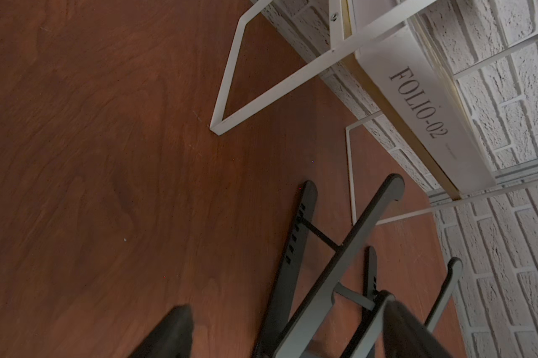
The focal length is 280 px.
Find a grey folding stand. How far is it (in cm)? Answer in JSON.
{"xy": [286, 335], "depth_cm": 24.3}
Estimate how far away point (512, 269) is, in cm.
71.6
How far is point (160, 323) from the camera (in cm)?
8.0
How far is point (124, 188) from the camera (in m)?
0.217
